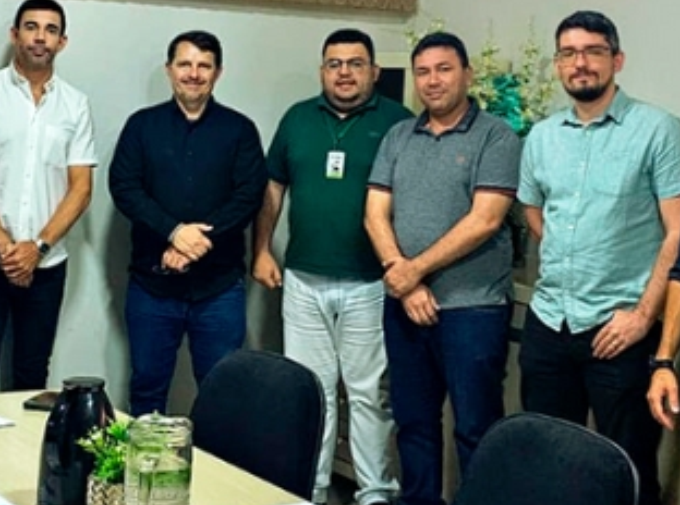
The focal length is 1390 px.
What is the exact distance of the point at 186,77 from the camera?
488cm

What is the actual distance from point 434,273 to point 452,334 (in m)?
0.20

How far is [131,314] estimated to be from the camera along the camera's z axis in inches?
197

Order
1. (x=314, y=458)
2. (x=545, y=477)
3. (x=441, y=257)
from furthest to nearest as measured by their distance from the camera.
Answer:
(x=441, y=257) > (x=314, y=458) > (x=545, y=477)

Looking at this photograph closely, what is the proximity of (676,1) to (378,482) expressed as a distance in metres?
1.95

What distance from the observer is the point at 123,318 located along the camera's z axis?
5391 millimetres

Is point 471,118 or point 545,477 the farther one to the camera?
point 471,118

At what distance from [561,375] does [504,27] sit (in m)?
1.75

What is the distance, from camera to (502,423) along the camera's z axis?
8.53ft

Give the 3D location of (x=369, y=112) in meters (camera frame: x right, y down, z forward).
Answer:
(0.10, -0.50, 4.94)

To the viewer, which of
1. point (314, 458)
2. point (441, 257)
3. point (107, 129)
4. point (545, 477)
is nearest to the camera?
point (545, 477)

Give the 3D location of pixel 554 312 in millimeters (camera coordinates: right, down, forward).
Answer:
(632, 176, 4108)

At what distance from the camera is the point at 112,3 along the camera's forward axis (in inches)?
207

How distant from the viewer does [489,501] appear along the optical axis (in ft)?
8.37

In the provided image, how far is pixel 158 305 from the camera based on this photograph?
497 centimetres

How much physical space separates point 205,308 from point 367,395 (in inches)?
26.0

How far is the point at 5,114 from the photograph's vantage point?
15.5ft

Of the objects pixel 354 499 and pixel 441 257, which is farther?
pixel 354 499

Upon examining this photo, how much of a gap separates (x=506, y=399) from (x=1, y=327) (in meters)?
1.77

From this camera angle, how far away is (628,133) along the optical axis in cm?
401

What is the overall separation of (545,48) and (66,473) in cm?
317

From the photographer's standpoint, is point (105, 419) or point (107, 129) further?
point (107, 129)

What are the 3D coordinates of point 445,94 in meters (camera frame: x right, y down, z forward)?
(0.34, -0.51, 4.51)
